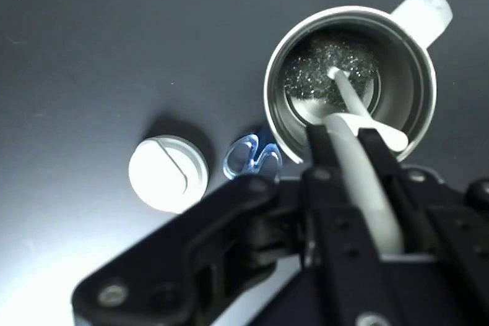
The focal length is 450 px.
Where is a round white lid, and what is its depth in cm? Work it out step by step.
Position in the image: (168, 167)
Edge pixels: (129, 166), (207, 179)
Apparent size = sqrt((207 - 129)**2 + (179 - 166)**2) = 79 px
Real size ~ 8.6 cm
Depth = focal length * real size / apparent size = 450 * 8.6 / 79 = 49.0 cm
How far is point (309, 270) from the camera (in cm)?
9.5
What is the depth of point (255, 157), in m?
0.489
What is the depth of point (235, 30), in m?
0.455
